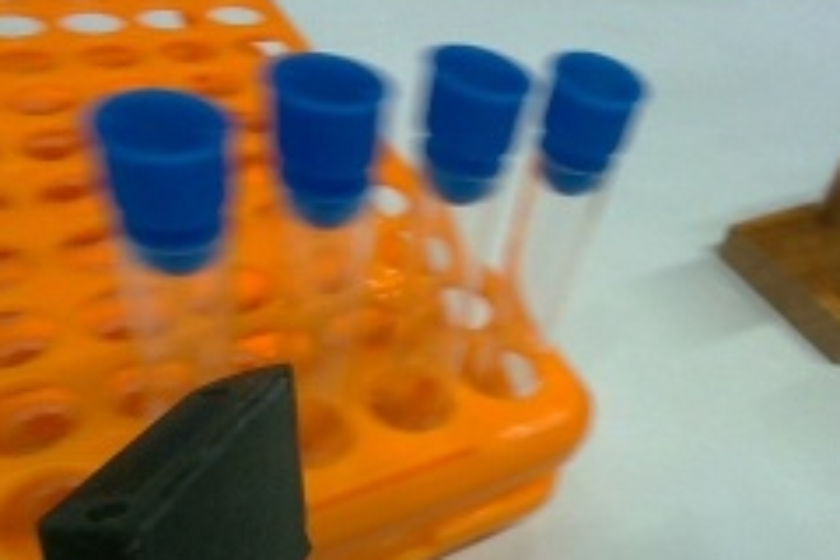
Q: Work out how long the blue cap seen at (162,131) is. In centimeters, please. Return JSON.
A: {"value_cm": 2.2}
Q: In three-dimensional space, how far apart are the blue cap seen at (162,131) and the blue-capped tube seen at (596,92)? In centimeters, please. Return JSON.
A: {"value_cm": 6.4}
